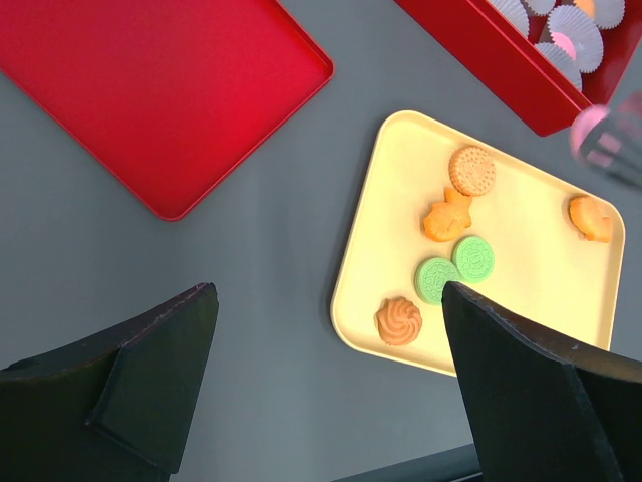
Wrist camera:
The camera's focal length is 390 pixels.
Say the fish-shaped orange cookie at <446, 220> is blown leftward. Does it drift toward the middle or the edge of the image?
the middle
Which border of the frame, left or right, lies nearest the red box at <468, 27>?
right
